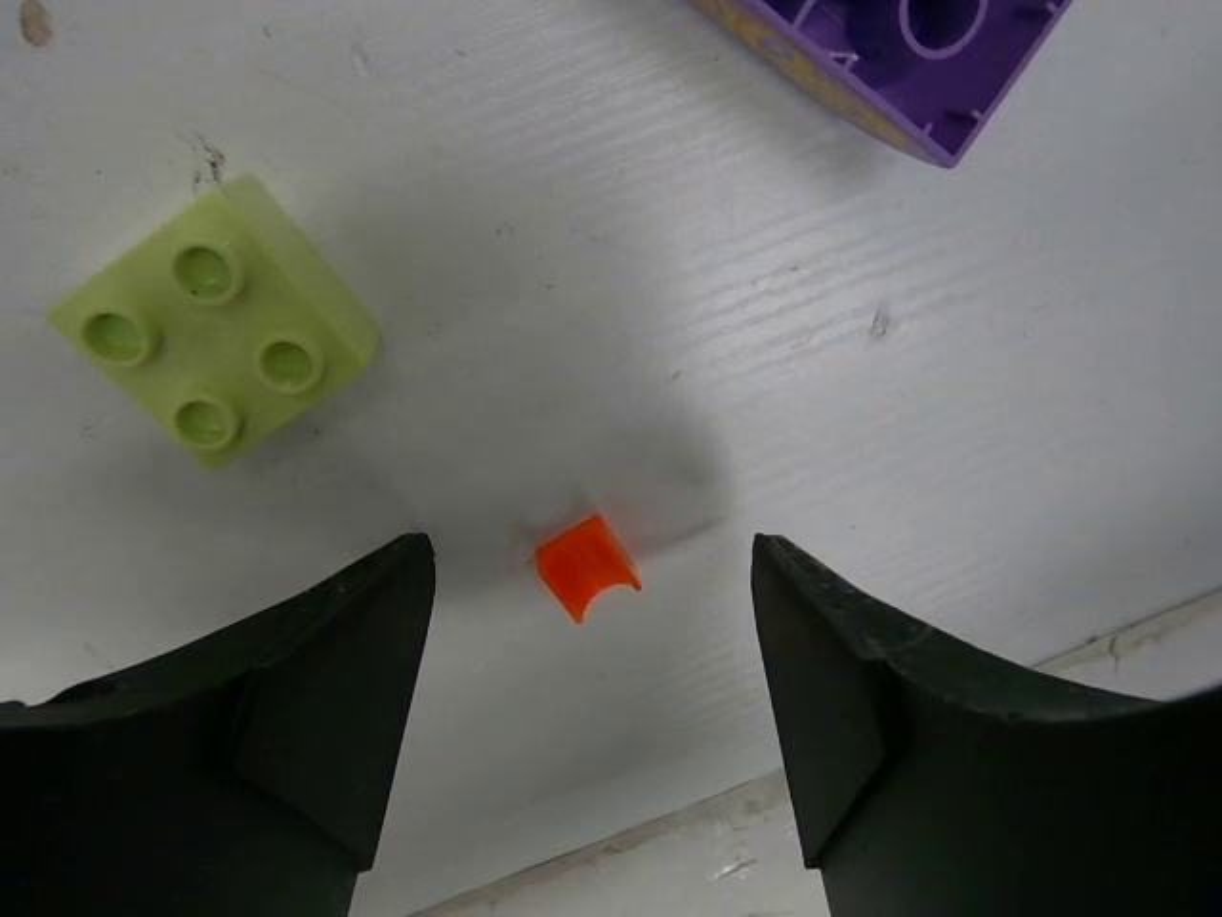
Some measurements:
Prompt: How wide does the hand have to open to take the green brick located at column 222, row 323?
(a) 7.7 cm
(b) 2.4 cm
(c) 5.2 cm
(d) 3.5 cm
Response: (d)

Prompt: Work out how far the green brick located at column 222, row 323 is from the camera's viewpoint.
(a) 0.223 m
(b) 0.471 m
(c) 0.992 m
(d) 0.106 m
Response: (d)

